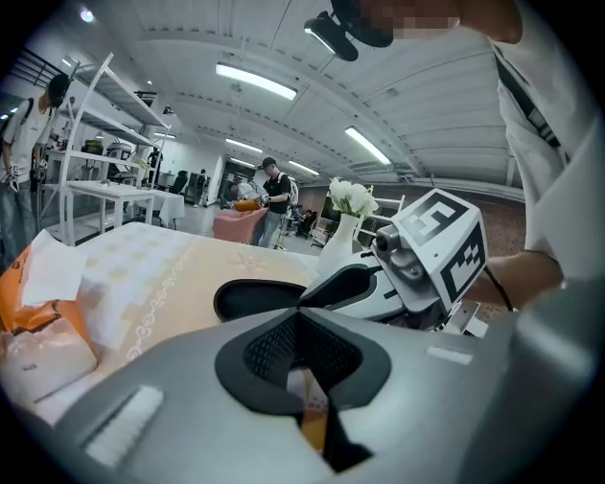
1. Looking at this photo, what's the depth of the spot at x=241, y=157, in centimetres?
482.9
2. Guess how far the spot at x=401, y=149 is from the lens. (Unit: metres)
2.227
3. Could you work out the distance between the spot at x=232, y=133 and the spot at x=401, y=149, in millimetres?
5106
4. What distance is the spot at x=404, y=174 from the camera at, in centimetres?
296.1
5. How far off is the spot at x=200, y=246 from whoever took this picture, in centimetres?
35.8
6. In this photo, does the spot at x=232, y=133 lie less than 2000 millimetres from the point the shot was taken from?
No.
